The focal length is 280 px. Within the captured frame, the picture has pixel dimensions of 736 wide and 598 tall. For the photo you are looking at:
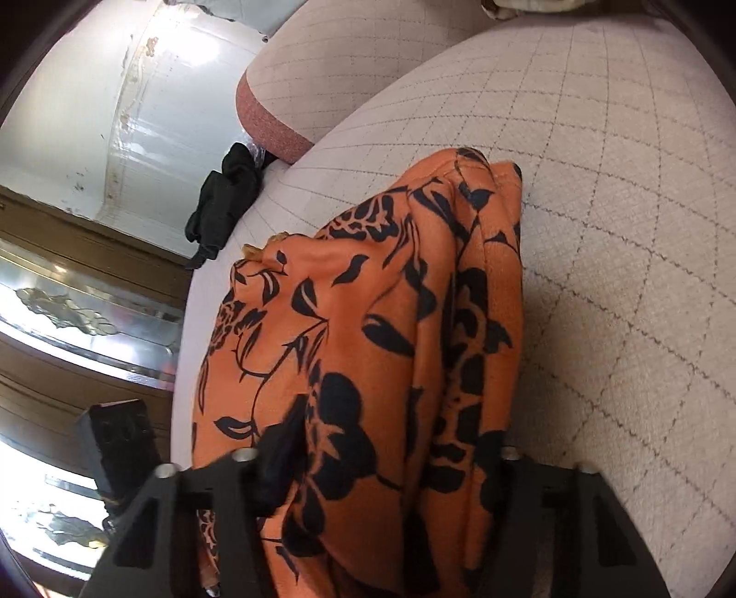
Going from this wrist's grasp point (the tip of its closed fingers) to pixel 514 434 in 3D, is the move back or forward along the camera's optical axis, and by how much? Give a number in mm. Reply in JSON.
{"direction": "back", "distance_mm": 40}

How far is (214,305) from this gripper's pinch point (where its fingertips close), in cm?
40.4

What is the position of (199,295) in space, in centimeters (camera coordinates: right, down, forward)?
(-40.9, -6.6, 57.4)

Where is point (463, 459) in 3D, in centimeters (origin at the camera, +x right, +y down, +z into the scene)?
(2.5, 3.7, 6.8)

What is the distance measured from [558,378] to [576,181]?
86 millimetres

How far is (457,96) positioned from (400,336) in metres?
0.208

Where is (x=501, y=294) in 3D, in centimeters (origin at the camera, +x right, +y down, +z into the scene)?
(3.8, -0.8, 7.8)

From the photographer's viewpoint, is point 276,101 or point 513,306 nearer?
point 513,306

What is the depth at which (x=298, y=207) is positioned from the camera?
0.954 ft

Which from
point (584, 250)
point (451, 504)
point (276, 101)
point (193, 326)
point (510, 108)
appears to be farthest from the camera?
point (193, 326)

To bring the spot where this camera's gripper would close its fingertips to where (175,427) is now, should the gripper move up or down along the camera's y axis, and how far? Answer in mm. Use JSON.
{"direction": "down", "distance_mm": 205}

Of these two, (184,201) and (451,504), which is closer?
(451,504)

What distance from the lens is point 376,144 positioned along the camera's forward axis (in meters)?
0.217

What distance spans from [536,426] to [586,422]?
0.019m

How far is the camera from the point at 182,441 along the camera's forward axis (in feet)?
1.376

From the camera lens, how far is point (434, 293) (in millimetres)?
77

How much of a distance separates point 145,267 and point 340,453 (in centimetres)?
129.1

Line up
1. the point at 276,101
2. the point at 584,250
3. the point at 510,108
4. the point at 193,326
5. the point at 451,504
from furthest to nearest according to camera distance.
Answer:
the point at 193,326 > the point at 276,101 > the point at 510,108 > the point at 584,250 > the point at 451,504

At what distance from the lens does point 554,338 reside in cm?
8.8

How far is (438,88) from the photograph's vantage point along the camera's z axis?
183 millimetres

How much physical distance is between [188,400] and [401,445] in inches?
20.06

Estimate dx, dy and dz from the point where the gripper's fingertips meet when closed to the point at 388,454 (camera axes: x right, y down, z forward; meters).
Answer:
(0.002, -0.004, -0.066)

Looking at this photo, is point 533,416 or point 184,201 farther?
point 184,201

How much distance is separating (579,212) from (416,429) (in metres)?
0.106

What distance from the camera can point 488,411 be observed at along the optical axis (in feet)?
0.235

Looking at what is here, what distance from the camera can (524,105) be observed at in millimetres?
115

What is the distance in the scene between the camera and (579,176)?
0.291 ft
